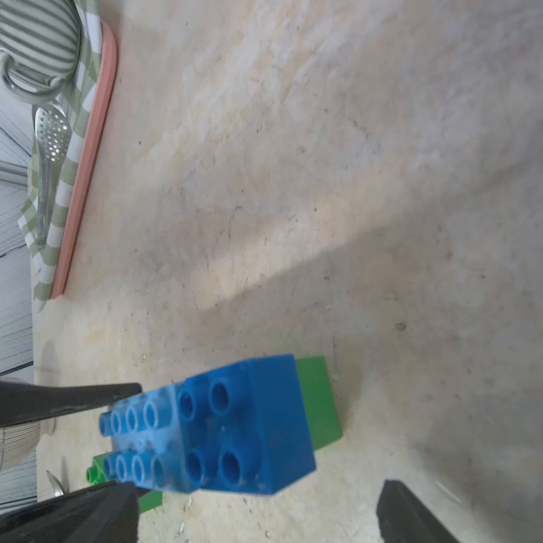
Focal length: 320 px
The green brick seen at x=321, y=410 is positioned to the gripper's right.
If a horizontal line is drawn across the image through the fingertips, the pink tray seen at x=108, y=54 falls above it.
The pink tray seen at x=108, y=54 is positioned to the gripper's left.
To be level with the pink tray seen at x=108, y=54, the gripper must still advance 28.2 centimeters.
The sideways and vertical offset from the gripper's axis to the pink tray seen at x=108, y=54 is 14.0 centimeters to the left and 14.5 centimeters up.
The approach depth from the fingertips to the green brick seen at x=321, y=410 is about 2.9 centimeters.
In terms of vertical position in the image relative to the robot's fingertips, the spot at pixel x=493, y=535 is further down.
